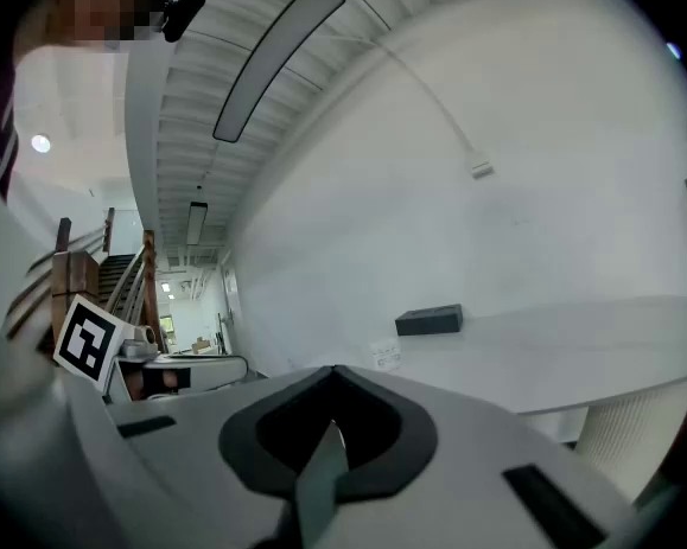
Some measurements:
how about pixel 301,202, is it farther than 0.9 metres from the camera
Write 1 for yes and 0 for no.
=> 1
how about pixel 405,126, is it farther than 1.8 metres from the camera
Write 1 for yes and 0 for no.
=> 0
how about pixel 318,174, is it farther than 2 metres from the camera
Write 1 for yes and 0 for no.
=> 0
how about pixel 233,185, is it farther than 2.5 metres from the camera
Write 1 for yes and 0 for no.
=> 0
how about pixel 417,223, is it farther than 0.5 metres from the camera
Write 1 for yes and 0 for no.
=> 1
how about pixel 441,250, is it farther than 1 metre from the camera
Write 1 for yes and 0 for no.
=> 0
